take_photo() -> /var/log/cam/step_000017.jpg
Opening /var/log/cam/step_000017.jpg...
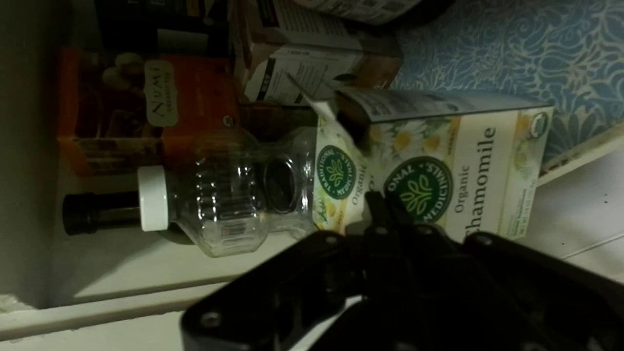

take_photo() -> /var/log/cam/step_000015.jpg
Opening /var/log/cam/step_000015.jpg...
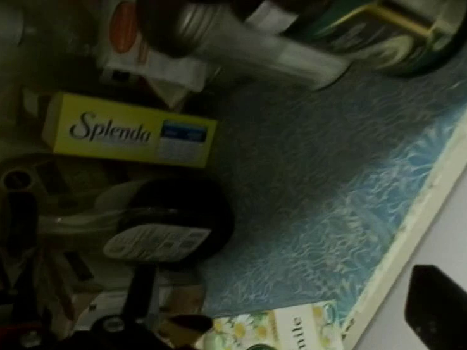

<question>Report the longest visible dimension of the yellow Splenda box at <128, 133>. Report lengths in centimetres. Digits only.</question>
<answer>15.2</answer>
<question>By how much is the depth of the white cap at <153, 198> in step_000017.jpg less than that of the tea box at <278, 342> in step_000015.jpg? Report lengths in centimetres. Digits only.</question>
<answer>7.7</answer>
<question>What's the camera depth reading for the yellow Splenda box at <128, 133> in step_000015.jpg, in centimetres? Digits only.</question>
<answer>38.4</answer>
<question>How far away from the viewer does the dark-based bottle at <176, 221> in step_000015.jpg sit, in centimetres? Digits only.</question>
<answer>37.1</answer>
